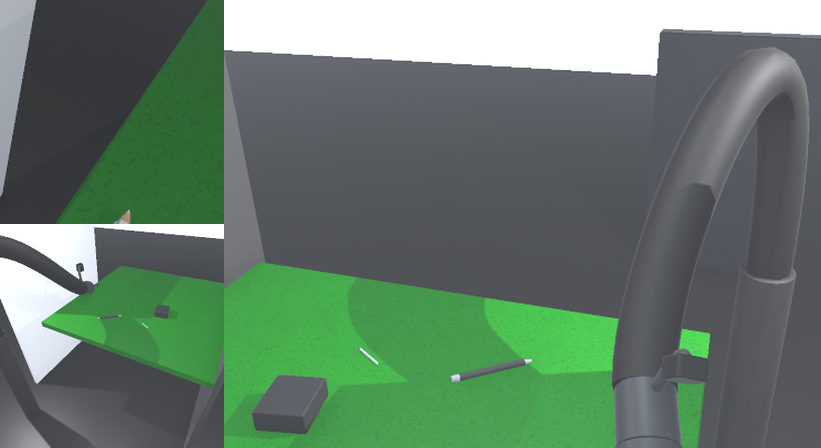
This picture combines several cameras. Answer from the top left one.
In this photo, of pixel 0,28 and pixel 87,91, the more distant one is pixel 87,91.
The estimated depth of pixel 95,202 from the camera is 19.5 cm.
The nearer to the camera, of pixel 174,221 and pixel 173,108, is pixel 174,221.
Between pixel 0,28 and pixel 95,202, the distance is 41.3 cm.
